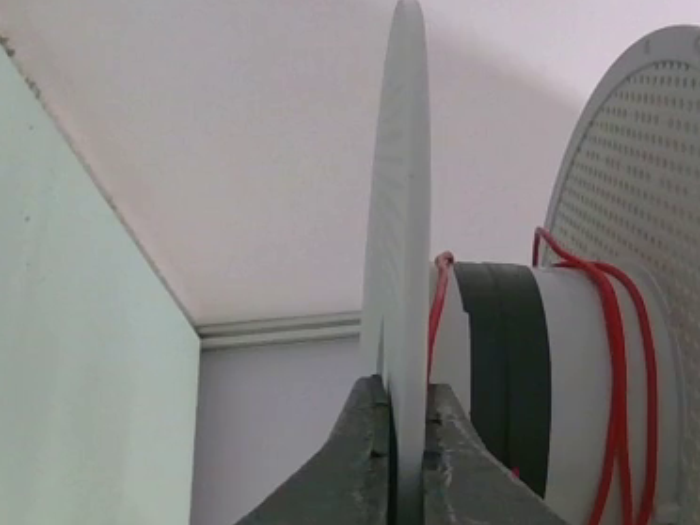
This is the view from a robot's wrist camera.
In terms of distance to the camera, between the spot at (328, 322) and the spot at (87, 230) the larger belongs to the spot at (328, 322).
The spot at (328, 322) and the spot at (17, 175) are 51.7 centimeters apart.
The spot at (27, 290) has a depth from the camera of 63.9 centimeters.
Relative to the camera, the spot at (648, 64) is deeper than the spot at (437, 499) by 9.4 centimeters.
The z-distance from the camera to the spot at (17, 175) is 64.8 centimeters.
